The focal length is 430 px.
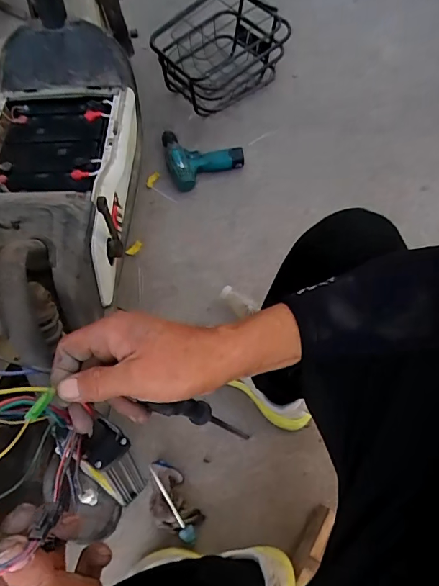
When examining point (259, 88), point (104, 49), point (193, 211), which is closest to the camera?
point (104, 49)

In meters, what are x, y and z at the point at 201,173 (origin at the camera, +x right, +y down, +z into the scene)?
(-0.046, -0.298, 1.070)

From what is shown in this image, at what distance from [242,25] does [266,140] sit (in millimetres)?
290

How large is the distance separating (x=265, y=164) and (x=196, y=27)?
36.7 cm

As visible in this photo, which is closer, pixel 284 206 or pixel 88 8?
pixel 88 8

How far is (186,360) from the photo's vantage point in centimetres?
29.9

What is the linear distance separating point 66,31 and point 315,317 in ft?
2.327

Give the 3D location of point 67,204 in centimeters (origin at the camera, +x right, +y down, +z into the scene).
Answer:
(-23.3, -13.5, 65.7)

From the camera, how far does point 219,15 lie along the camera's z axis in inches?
42.21

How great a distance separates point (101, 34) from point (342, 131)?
0.722 metres

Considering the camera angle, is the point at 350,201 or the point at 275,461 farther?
the point at 350,201

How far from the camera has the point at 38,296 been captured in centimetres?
49.7

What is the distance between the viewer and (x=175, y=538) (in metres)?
0.762

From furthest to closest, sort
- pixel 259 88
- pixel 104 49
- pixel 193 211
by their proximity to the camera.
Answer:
pixel 259 88 > pixel 193 211 > pixel 104 49

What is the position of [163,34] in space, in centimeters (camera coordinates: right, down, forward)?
(-13.4, -62.0, 103.1)

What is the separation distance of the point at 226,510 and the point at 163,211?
0.673 metres

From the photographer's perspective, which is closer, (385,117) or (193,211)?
(193,211)

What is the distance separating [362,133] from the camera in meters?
1.256

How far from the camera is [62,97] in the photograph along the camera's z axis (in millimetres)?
792

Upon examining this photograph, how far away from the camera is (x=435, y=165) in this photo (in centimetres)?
112.4

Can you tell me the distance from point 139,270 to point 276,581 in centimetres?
65.2

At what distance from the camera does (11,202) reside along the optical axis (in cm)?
65.6

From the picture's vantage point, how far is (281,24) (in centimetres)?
105.5
